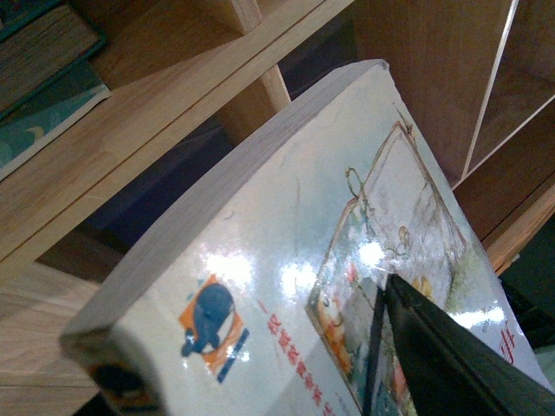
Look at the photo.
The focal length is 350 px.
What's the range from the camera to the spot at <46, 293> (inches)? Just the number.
16.3

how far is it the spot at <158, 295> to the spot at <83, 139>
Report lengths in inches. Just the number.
8.4

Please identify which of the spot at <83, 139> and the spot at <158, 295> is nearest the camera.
spot at <158, 295>

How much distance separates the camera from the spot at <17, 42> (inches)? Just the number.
9.6

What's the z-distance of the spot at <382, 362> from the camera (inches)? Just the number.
3.8

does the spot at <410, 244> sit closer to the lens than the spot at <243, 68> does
Yes

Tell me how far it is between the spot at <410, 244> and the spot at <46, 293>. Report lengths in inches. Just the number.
17.7

